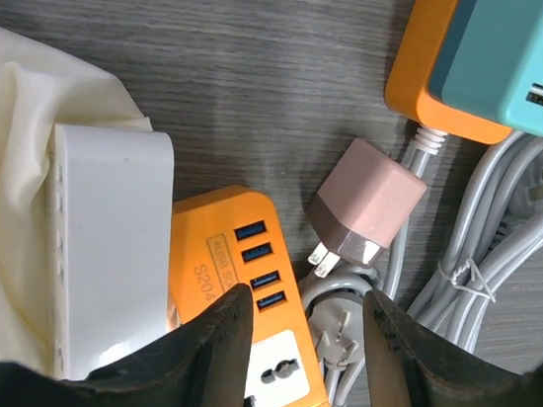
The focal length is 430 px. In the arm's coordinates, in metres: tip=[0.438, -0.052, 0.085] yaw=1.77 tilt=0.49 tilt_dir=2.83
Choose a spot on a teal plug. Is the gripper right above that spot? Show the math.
Teal plug: pixel (520, 49)
Where the gripper would land: (288, 253)
Error right in the image ~ 0.059 m
Error up in the image ~ 0.077 m
Image right, in the arm's axes = (cos(yaw), sin(yaw)) = (cos(1.77), sin(1.77)) = (-0.198, 0.980)
Image up, in the arm's axes = (-sin(yaw), cos(yaw)) = (-0.980, -0.198)
Move = error right * image right + error up * image up = 0.059 * (-0.198, 0.980) + 0.077 * (-0.980, -0.198) = (-0.087, 0.043) m
New position = tip + move = (0.438, -0.052) + (-0.087, 0.043) = (0.351, -0.009) m
Distance to move = sqrt((-0.087)**2 + 0.043**2) = 0.097 m
Lined up (within 0.02 m)? 0.097 >= 0.02, so no
